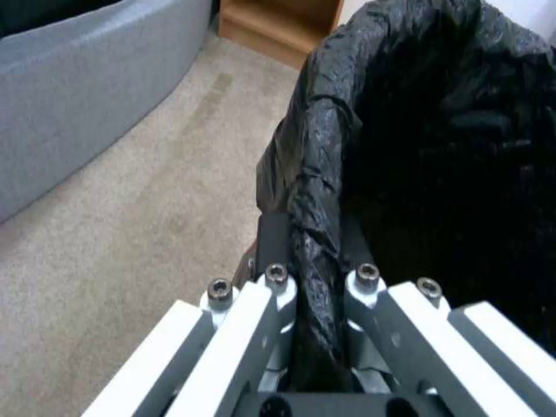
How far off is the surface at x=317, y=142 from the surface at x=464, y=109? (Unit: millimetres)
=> Best guess: 122mm.
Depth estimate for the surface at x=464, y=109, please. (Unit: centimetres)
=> The camera is 17.2cm from the surface at x=464, y=109.
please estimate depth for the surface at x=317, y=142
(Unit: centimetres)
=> It's 10.5cm away.
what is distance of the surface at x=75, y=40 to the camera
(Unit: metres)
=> Somewhere near 0.446m.
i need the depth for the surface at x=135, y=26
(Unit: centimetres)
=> I'd estimate 54.8cm.
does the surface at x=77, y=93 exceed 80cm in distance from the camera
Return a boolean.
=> False
